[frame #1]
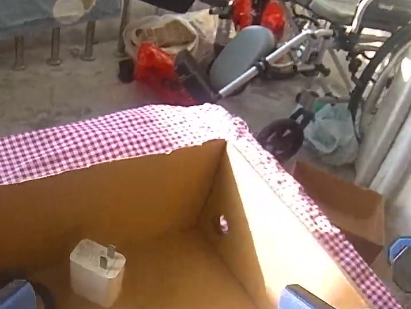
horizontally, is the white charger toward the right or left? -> left
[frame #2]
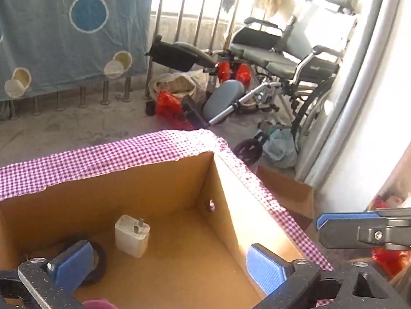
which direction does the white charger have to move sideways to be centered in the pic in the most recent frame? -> right
